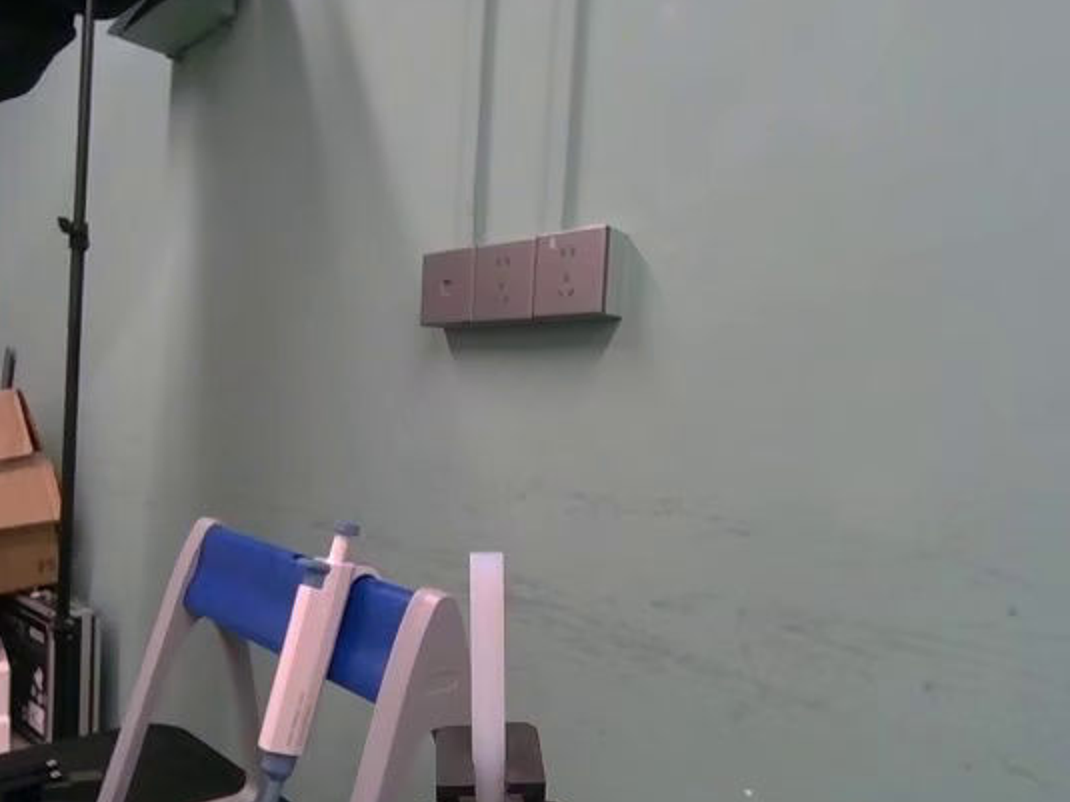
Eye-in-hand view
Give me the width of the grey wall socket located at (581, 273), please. 3.5 inches.
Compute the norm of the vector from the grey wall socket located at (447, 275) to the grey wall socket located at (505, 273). 3.5 inches.
